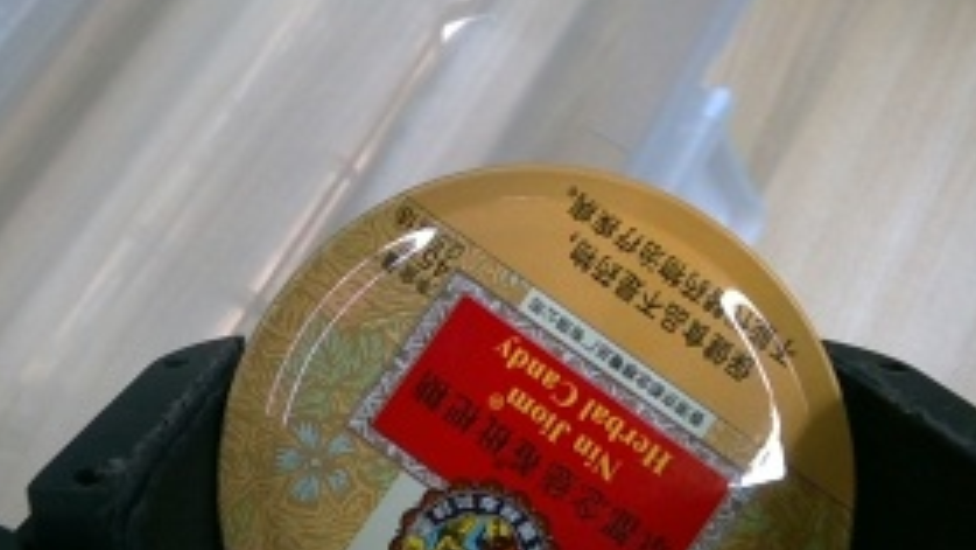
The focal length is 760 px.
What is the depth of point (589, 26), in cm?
27.6
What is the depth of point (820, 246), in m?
0.26
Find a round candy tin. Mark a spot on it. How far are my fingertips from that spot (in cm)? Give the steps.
Where the fingertips would meet: at (519, 387), depth ≈ 11.4 cm
Round candy tin: at (533, 502), depth ≈ 7.9 cm
Forward = object depth - fingertip depth = 7.9 - 11.4 = -3.5 cm
Right of the fingertips ≈ -0.1 cm
Down from the fingertips ≈ 1.0 cm
Distance = √(forward² + right² + down²) = √((-3.5)² + (-0.1)² + 1.0²) = 3.6 cm
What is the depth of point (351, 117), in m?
0.27
